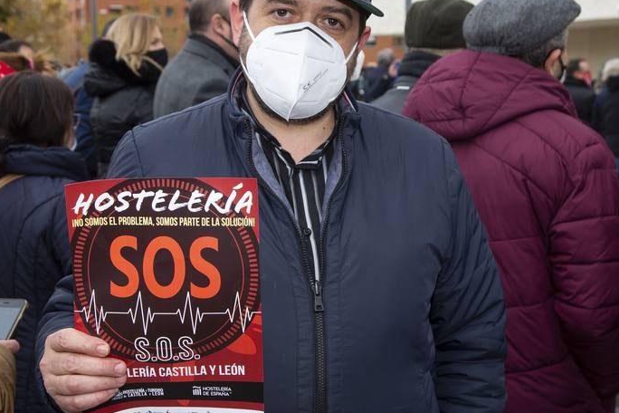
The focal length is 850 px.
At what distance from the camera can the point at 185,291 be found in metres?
1.52

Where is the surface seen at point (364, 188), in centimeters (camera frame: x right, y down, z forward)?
(11, -4, 178)

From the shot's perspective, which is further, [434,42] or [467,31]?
[434,42]

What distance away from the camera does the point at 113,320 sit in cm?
155

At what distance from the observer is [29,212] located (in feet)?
9.69

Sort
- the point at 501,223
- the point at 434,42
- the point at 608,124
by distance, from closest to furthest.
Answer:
the point at 501,223 < the point at 434,42 < the point at 608,124

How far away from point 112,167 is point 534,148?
50.2 inches

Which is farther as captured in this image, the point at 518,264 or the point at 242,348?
the point at 518,264

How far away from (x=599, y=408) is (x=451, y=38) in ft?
5.61

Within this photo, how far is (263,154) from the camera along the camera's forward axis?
1810mm

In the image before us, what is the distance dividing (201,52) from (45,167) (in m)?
1.41

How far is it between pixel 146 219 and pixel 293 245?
1.06 ft

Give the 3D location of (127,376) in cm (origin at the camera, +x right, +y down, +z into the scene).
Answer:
(-34, 31, 156)

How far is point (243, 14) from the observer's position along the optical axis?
1.95 m

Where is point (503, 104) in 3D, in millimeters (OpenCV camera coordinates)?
(585, -308, 2568)

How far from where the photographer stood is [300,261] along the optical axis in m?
1.69

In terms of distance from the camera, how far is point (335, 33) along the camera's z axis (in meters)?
1.93

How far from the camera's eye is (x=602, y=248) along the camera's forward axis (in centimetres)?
246

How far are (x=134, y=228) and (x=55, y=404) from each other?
454mm

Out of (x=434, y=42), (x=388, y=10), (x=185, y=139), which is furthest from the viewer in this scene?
(x=388, y=10)

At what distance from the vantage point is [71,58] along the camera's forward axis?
2662 inches

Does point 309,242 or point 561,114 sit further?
point 561,114

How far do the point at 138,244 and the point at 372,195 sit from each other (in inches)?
20.4
